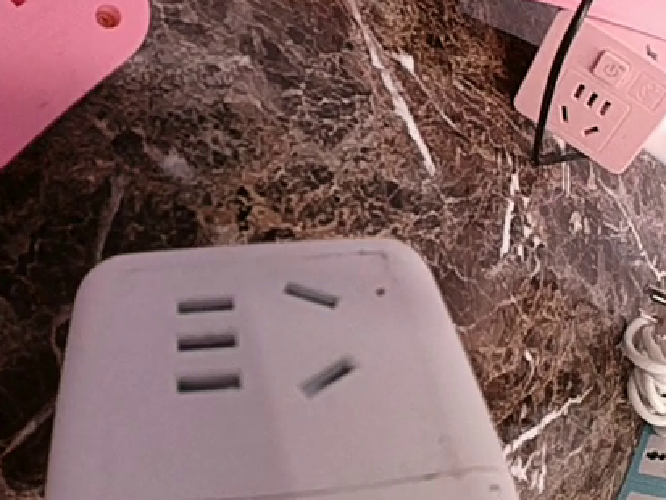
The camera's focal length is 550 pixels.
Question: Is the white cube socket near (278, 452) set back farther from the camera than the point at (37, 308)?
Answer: no

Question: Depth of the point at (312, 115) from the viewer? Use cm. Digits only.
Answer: 16.2

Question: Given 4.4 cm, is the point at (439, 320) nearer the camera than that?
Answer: no

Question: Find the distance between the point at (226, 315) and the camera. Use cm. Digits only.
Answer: 6.9

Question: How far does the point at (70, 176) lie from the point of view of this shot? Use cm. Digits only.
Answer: 11.6

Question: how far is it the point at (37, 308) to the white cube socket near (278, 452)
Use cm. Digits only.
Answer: 8.1

